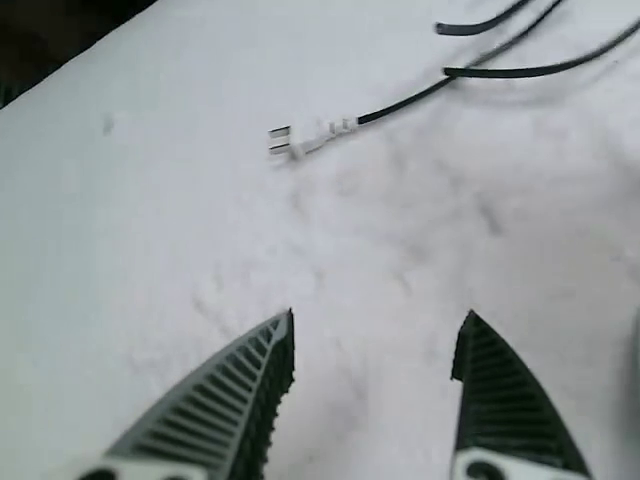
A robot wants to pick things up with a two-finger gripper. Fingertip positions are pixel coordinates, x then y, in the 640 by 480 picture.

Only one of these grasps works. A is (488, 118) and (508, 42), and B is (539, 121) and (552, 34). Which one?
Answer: A

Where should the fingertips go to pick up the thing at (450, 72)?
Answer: [[494, 102], [500, 57]]

